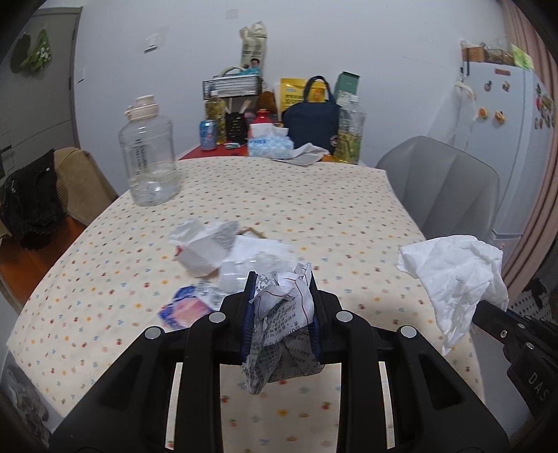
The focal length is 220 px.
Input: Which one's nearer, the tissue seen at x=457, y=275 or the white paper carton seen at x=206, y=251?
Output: tissue
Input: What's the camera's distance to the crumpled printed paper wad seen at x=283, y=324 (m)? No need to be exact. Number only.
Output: 0.08
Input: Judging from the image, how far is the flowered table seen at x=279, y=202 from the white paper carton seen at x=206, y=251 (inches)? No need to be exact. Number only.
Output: 9
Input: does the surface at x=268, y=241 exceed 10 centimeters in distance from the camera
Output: yes
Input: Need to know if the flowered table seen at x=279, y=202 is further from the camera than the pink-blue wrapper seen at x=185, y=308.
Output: yes
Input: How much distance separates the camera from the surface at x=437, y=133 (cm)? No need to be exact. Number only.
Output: 90
